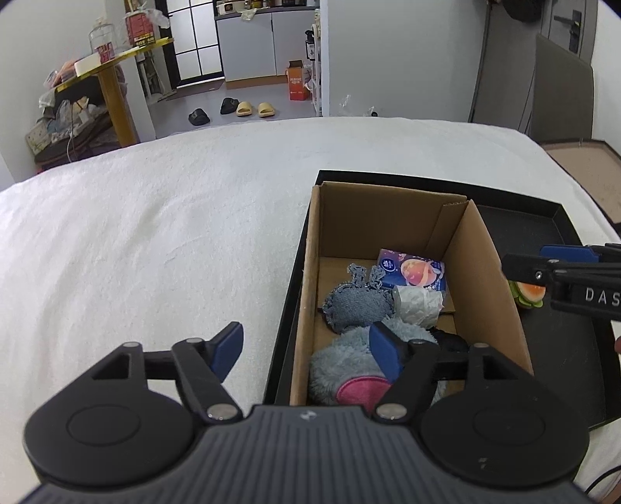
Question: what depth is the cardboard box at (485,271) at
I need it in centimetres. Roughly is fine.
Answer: 21 cm

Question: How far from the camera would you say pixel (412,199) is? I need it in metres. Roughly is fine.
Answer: 0.25 m

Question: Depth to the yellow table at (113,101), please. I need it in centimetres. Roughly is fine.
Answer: 79 cm

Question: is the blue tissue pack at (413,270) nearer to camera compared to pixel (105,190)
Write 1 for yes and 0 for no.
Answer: 1

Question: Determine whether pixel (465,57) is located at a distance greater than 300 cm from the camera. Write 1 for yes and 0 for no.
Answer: 0

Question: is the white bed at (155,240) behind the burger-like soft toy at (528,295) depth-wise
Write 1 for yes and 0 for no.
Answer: 1

